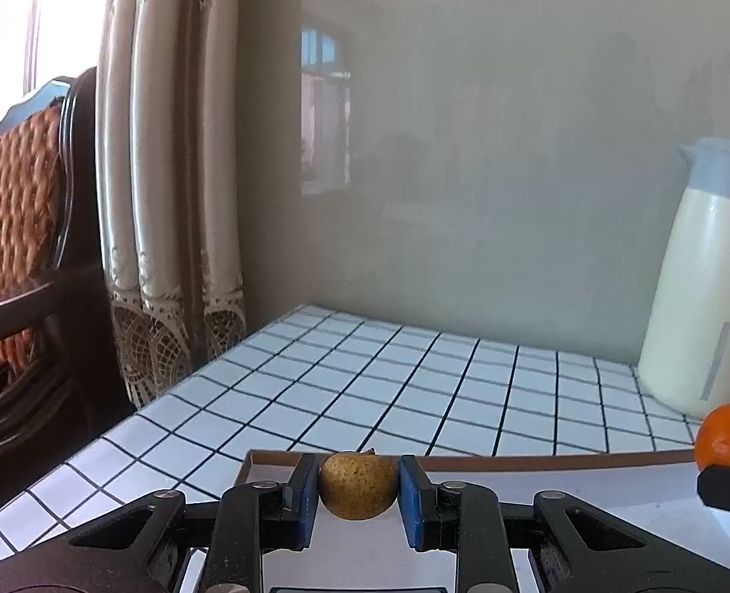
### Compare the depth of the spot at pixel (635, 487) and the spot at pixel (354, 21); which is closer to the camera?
spot at pixel (635, 487)

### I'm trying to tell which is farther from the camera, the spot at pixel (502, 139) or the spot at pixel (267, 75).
spot at pixel (267, 75)

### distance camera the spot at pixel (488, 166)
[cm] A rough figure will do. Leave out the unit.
49

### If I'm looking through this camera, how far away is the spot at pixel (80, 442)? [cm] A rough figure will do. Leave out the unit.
58

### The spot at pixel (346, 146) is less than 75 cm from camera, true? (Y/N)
Y

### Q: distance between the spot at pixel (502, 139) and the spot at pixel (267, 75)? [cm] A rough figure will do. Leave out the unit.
32

